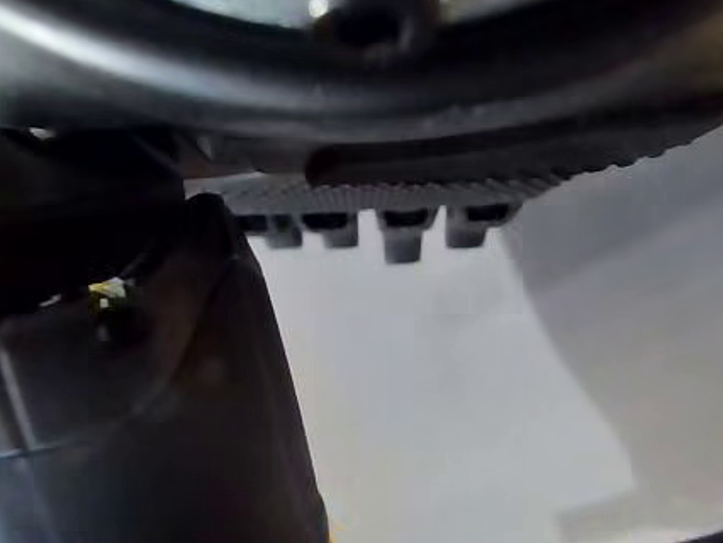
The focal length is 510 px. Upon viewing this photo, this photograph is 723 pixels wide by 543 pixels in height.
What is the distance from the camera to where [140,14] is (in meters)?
0.049

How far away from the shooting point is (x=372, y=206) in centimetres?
8.7

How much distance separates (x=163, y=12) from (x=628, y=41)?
46 mm

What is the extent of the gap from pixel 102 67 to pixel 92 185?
1.7 cm

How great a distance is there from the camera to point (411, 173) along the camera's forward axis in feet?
0.242

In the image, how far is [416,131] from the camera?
58 mm

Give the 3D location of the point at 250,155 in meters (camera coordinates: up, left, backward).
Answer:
(0.015, 0.015, -0.068)

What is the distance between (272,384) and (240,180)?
31 mm

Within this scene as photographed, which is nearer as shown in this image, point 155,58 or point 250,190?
point 155,58

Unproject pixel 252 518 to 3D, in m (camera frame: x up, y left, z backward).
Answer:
(-0.033, 0.015, -0.066)

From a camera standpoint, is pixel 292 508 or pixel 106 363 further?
pixel 292 508

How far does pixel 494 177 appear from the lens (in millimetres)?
76

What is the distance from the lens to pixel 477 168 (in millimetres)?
73

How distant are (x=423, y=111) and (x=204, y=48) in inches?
0.90

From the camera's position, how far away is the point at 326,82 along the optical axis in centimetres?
5.2

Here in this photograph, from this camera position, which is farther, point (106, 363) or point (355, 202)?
point (355, 202)

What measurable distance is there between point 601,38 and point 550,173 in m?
0.023

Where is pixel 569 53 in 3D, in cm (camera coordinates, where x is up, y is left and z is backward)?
(2.2, -2.1, -5.5)

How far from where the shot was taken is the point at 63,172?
0.201 feet

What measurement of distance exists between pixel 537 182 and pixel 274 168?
39 mm

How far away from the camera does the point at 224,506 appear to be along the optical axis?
2.48 inches
